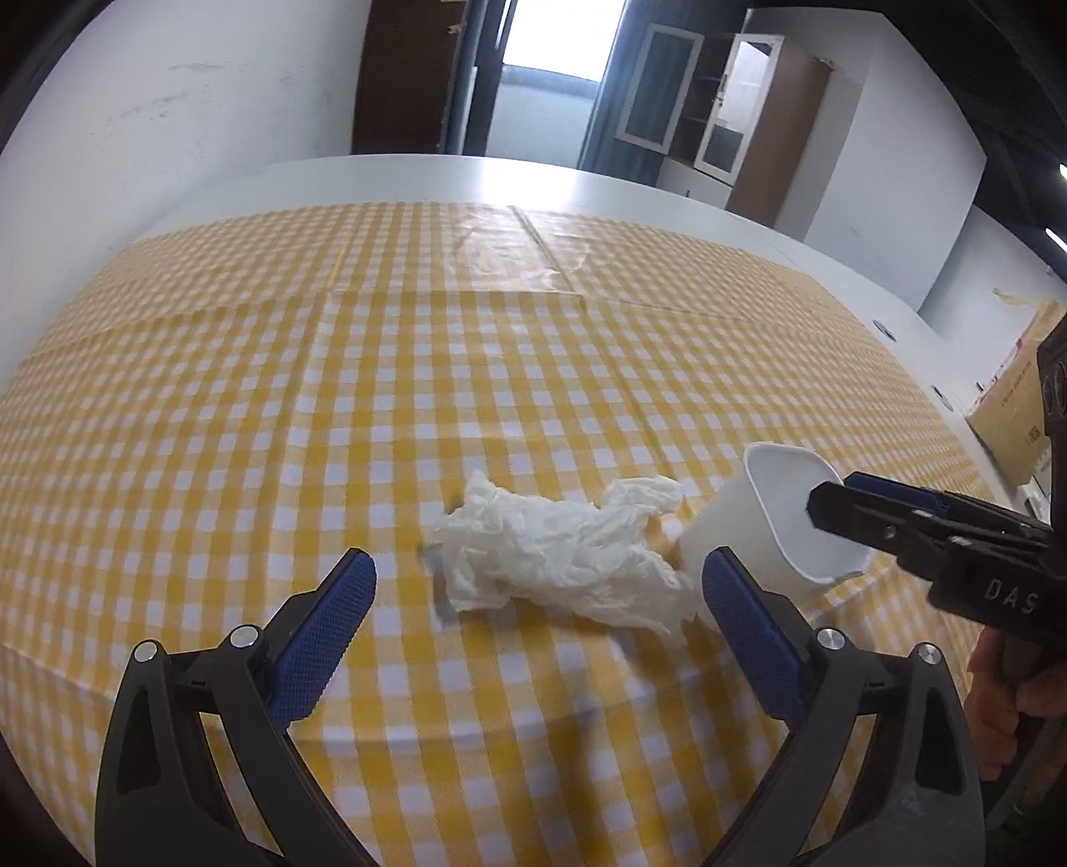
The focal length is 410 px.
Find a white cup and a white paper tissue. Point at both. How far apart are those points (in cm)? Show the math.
White cup: at (757, 513), depth: about 12.3 cm
White paper tissue: at (583, 558), depth: about 13.3 cm
Difference across the image: about 6.1 cm
Depth difference = 13.3 - 12.3 = 1.0 cm
Total distance = sqrt(difference across the image^2 + depth difference^2) = sqrt(6.1^2 + 1.0^2) = 6.2 cm
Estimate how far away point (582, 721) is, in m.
0.12
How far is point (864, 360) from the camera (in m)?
0.41
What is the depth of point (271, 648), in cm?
6.3
